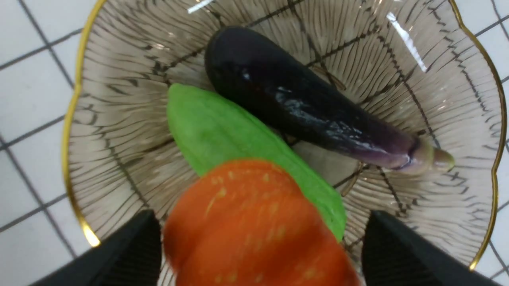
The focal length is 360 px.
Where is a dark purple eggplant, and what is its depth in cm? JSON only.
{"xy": [298, 103], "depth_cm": 17.9}
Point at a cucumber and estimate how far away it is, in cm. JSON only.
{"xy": [206, 127], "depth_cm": 17.6}
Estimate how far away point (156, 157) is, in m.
0.205
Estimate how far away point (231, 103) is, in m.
0.185
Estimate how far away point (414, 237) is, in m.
0.095
